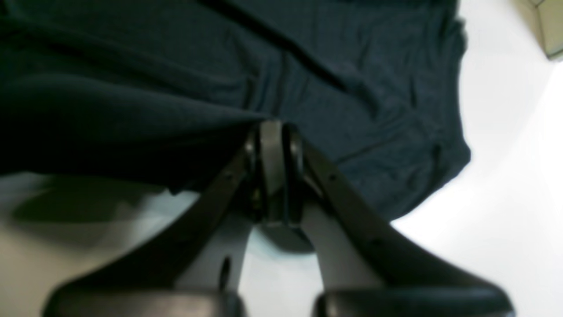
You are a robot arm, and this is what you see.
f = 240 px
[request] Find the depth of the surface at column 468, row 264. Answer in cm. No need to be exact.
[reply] 22 cm
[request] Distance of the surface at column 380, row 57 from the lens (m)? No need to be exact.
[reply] 0.26 m
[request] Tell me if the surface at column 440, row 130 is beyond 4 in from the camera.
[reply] yes
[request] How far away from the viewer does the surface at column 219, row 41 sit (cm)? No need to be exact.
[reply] 23 cm
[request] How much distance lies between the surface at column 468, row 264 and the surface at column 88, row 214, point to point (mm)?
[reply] 324 mm
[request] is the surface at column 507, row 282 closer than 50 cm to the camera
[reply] yes
